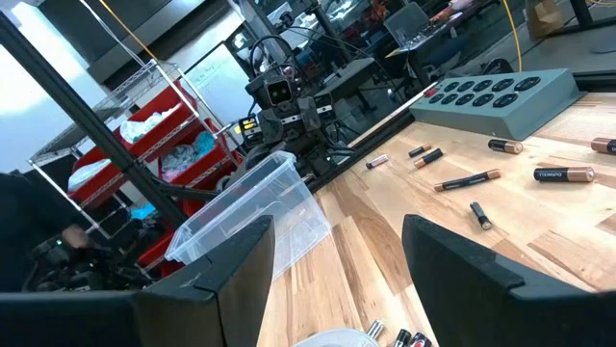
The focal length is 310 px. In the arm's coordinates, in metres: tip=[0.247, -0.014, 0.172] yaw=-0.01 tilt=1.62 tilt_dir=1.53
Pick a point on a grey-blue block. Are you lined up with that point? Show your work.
Grey-blue block: at (501, 105)
Going straight down, the gripper lands: below the image
Error right in the image: about 0.222 m
Error up in the image: about 0.361 m
Image right, in the arm's axes = (cos(yaw), sin(yaw)) = (cos(-0.01), sin(-0.01)) = (1.000, -0.010)
Image up, in the arm's axes = (-sin(yaw), cos(yaw)) = (0.010, 1.000)
Move = error right * image right + error up * image up = 0.222 * (1.000, -0.010) + 0.361 * (0.010, 1.000) = (0.226, 0.359) m
Target = tip + move = (0.247, -0.014) + (0.226, 0.359) = (0.473, 0.345) m
Distance to move = sqrt(0.226^2 + 0.359^2) = 0.424 m
Lined up (within 0.02 m)? 0.424 >= 0.02, so no
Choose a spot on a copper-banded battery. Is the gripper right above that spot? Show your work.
Copper-banded battery: at (546, 173)
Going straight down, the gripper lands: below the image
Error right in the image: about 0.169 m
Error up in the image: about 0.218 m
Image right, in the arm's axes = (cos(yaw), sin(yaw)) = (cos(-0.01), sin(-0.01)) = (1.000, -0.010)
Image up, in the arm's axes = (-sin(yaw), cos(yaw)) = (0.010, 1.000)
Move = error right * image right + error up * image up = 0.169 * (1.000, -0.010) + 0.218 * (0.010, 1.000) = (0.171, 0.216) m
Target = tip + move = (0.247, -0.014) + (0.171, 0.216) = (0.418, 0.202) m
Distance to move = sqrt(0.171^2 + 0.216^2) = 0.275 m
Lined up (within 0.02 m)? 0.275 >= 0.02, so no
